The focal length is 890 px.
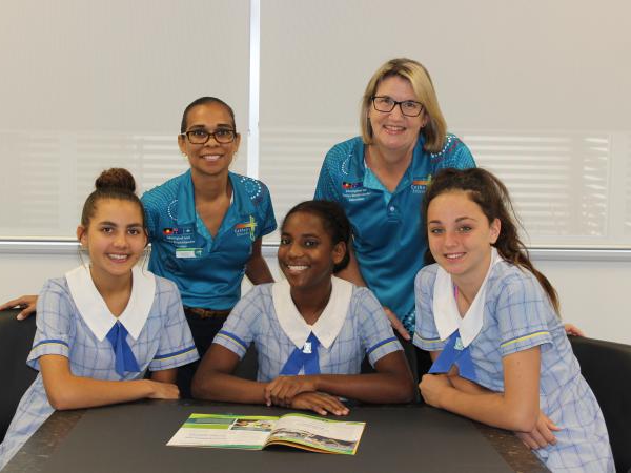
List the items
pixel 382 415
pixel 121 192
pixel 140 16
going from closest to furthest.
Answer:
pixel 382 415, pixel 121 192, pixel 140 16

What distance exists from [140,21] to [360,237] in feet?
4.26

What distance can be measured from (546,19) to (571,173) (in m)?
0.60

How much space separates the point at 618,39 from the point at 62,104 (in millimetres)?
2150

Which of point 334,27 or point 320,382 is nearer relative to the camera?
point 320,382

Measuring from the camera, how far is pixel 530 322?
1.98 metres

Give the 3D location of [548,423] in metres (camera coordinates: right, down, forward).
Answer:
(0.52, 0.42, 2.00)

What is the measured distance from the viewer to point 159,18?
3.38 meters

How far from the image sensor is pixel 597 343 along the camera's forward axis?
7.40ft

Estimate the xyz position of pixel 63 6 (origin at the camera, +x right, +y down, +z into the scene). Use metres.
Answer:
(-0.95, -0.87, 3.37)

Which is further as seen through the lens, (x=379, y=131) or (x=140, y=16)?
(x=140, y=16)

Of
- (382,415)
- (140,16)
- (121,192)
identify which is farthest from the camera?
(140,16)

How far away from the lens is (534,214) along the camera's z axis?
11.5ft

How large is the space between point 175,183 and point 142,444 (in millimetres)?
1115

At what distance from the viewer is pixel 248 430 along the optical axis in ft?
6.02

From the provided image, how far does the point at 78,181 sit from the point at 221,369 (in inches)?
57.1

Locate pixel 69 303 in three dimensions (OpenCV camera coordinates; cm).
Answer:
(-62, 17, 224)

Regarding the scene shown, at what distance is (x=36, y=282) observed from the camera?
3.47 meters

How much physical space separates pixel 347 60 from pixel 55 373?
1813 mm

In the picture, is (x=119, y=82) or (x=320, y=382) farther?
(x=119, y=82)

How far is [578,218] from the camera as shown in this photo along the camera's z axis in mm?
3498

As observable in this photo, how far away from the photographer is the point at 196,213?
8.66 ft

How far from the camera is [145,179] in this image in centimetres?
347
